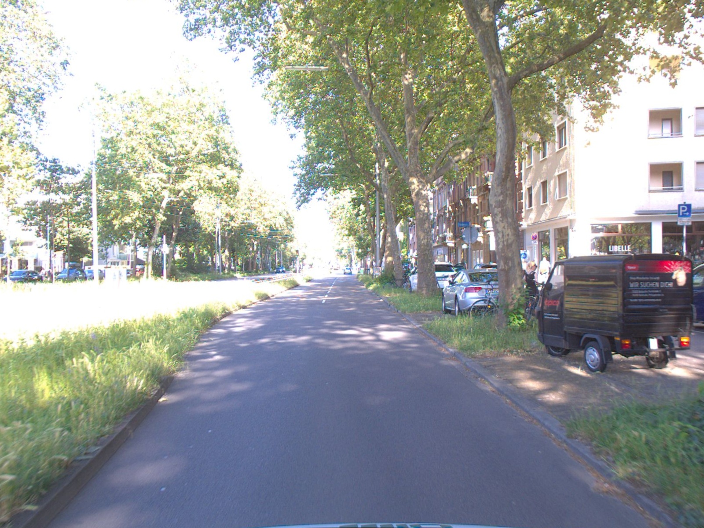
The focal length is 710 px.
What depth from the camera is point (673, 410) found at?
5.65 m

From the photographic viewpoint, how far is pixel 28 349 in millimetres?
8941

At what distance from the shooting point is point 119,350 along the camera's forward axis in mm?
9137

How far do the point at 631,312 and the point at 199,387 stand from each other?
562 centimetres

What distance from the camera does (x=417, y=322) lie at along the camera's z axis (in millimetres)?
19392

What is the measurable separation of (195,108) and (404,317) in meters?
49.3

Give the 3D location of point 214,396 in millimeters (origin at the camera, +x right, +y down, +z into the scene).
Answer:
(-1599, 1467, 8290)

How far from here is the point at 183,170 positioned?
72.6 m

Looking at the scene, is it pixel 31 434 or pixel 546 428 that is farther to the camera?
pixel 546 428

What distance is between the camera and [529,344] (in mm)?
11946

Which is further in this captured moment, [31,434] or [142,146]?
[142,146]

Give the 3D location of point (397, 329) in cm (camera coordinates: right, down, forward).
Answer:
(112, 153, 1748)

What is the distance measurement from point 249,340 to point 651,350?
8.47 meters

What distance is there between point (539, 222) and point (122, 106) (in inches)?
1665

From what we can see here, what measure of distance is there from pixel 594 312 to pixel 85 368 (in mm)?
6633

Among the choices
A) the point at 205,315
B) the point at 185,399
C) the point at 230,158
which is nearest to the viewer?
the point at 185,399

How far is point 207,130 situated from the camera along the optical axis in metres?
66.3

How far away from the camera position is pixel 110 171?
62234 millimetres

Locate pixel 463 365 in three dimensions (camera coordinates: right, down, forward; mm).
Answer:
(1735, 1504, 11068)

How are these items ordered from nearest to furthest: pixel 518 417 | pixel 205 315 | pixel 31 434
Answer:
1. pixel 31 434
2. pixel 518 417
3. pixel 205 315

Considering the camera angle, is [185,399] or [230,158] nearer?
[185,399]

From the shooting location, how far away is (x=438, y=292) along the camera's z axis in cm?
2748

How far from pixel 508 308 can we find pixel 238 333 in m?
6.36
